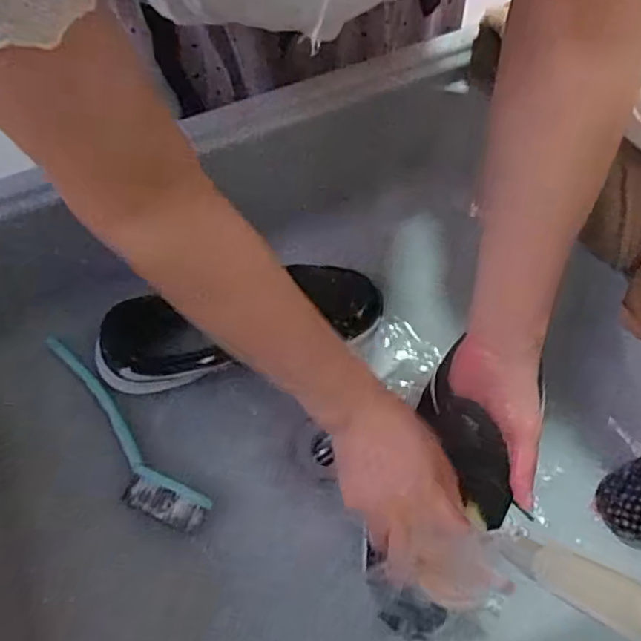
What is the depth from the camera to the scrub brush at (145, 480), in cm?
53.6
